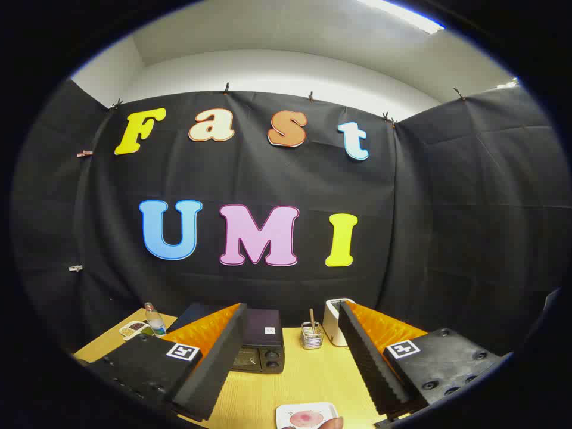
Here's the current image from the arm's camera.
If you measured straight from the dark toaster oven at [260, 342] to the spot at pixel [289, 226] with a ruler, what would you get?
a: 12.1 centimetres
b: 26.2 centimetres
c: 56.8 centimetres
c: 56.8 centimetres
What is the depth value of the spot at pixel [245, 133]?
a: 82.2 centimetres
b: 58.5 centimetres
c: 162.7 centimetres
d: 115.7 centimetres
a: 82.2 centimetres
Tell me which of the spot at pixel [248, 227] and the dark toaster oven at [260, 342] sits nearer to the lens.
a: the spot at pixel [248, 227]
b: the dark toaster oven at [260, 342]
b: the dark toaster oven at [260, 342]
If I'm looking through this camera, how far away is the spot at pixel [267, 112]?
a: 84.0 centimetres
b: 597.4 centimetres
c: 161.6 centimetres
d: 310.7 centimetres
a: 84.0 centimetres
